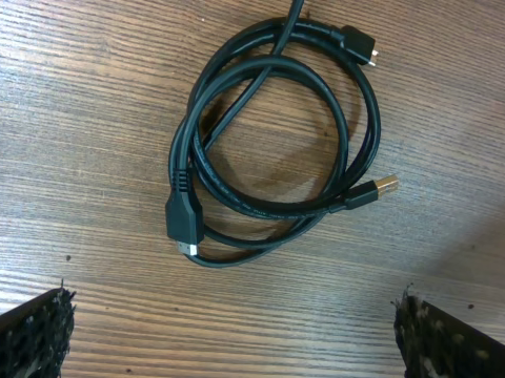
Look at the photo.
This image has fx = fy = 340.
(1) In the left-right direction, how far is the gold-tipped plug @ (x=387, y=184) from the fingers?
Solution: 8 centimeters to the right
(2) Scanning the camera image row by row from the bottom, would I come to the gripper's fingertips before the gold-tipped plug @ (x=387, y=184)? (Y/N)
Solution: Y
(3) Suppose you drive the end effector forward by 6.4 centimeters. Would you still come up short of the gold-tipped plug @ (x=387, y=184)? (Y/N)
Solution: Y
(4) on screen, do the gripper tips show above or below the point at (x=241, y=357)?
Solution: above
